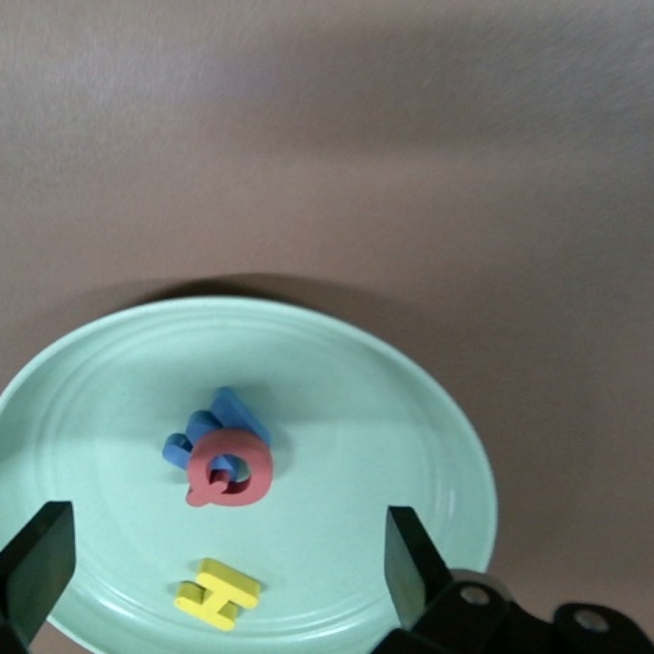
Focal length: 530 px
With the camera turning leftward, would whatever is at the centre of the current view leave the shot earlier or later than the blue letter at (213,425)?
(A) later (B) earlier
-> B
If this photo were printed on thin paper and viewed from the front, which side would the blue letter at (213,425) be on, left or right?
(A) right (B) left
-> B
